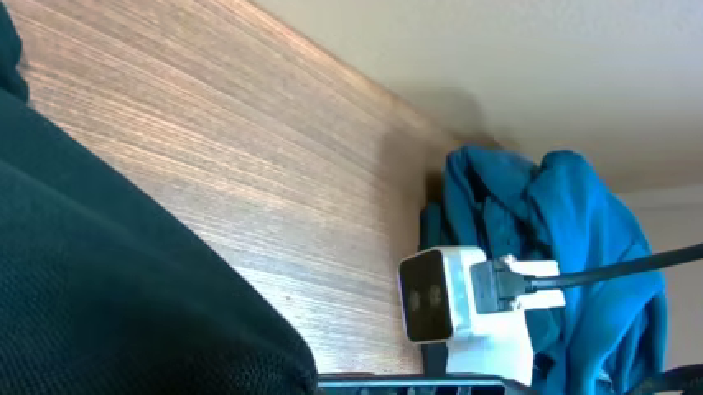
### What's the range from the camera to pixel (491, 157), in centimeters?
58.2 centimeters

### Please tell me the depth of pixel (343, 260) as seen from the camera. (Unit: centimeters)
48.6 centimeters

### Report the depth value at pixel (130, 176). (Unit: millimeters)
329 millimeters

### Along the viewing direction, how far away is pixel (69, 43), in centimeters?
31.6 centimeters

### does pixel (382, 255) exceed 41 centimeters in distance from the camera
yep

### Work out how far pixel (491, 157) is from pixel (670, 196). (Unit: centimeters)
45.2 centimeters

